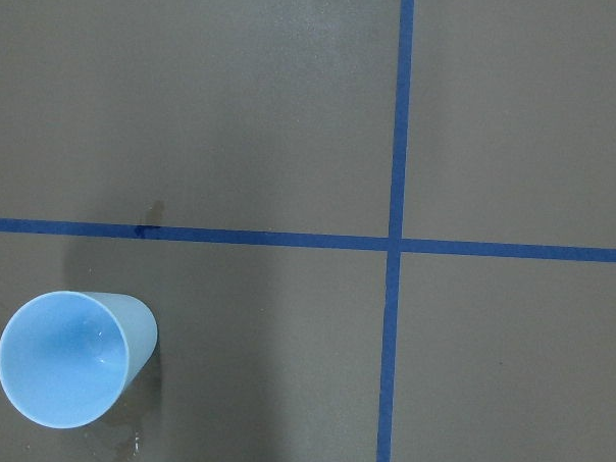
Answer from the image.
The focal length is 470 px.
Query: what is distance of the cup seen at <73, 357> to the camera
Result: Around 0.33m.
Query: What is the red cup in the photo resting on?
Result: The cup is light blue, not red; it's on a grey surface.
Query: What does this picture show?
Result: A light blue cup stands on a grey surface that is divided by crossing dark blue lines.
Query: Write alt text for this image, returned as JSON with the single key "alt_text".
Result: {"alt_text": "Overhead view of a pale blue cup at the lower left of a grey surface marked with crossing blue lines"}
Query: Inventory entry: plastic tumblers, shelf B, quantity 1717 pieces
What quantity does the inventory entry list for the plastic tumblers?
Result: The entry lists 1717 pieces.
